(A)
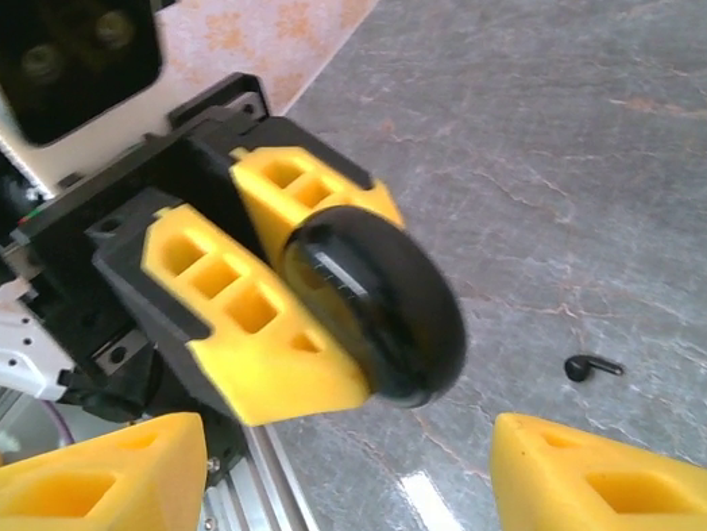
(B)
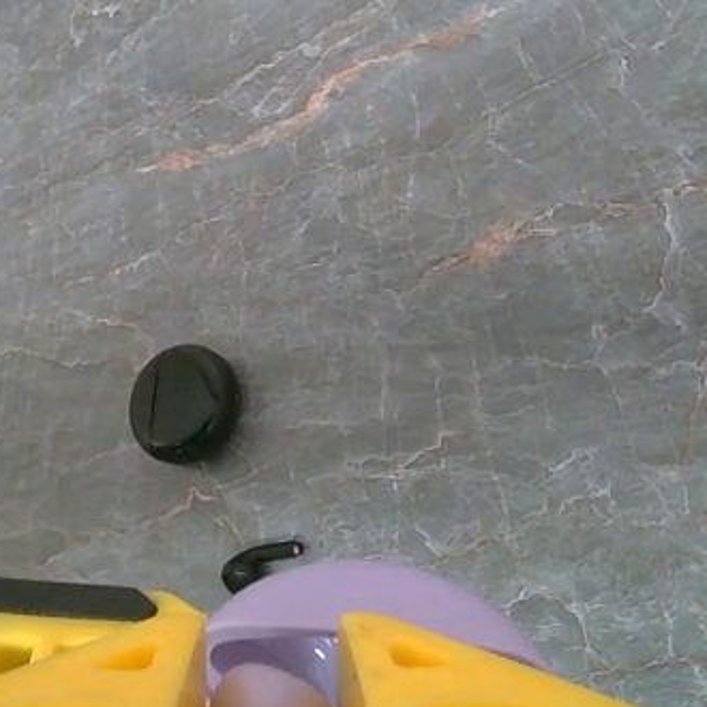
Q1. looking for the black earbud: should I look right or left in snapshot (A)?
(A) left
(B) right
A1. (B) right

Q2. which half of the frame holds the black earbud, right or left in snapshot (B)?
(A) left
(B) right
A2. (A) left

